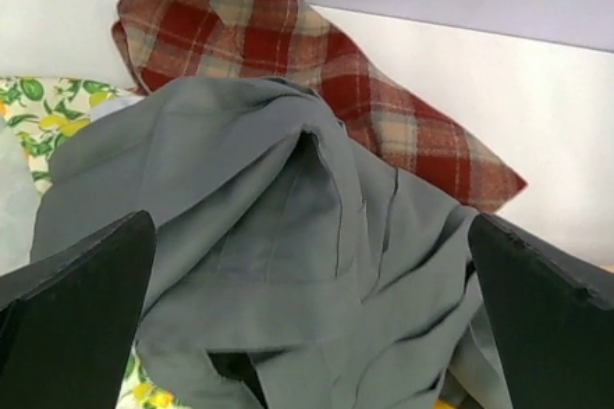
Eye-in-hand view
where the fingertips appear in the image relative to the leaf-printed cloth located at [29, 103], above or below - Below.
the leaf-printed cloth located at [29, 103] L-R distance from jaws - 10.1 inches left.
